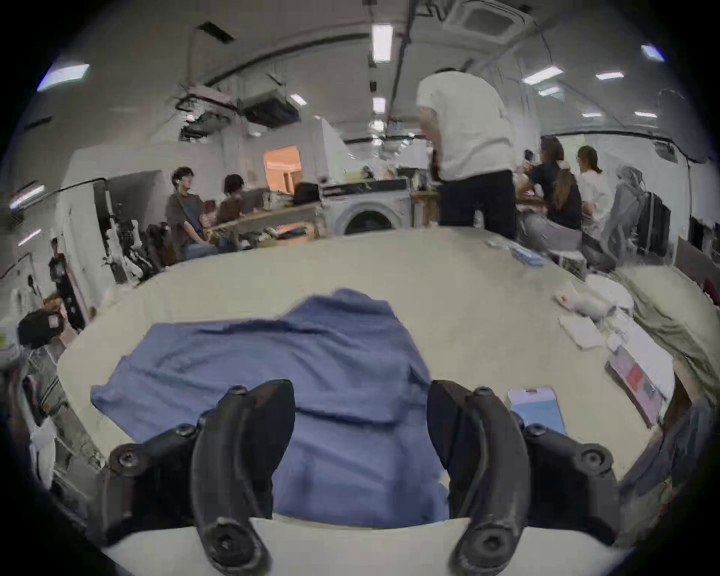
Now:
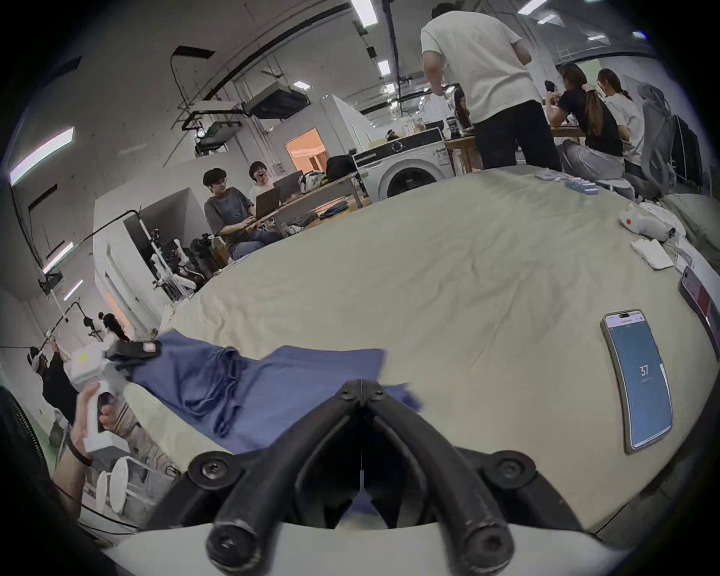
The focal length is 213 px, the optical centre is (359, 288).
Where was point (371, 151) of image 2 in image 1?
[338, 186]
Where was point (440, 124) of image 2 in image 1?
[411, 173]
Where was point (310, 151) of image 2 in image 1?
[286, 166]
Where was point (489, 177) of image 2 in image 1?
[441, 236]
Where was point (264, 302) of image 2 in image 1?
[203, 315]
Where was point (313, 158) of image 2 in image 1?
[287, 174]
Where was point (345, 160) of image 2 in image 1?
[311, 189]
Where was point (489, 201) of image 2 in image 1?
[432, 259]
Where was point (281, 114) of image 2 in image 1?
[269, 123]
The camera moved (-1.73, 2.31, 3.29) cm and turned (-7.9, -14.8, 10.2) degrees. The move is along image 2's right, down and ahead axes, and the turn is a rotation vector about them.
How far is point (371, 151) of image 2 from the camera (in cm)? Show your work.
In image 1: (338, 186)
Lens distortion: too large to triangulate
Estimated depth ≈ 118.1 cm
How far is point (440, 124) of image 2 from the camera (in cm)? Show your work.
In image 1: (411, 173)
Lens distortion: too large to triangulate
Estimated depth ≈ 568.1 cm
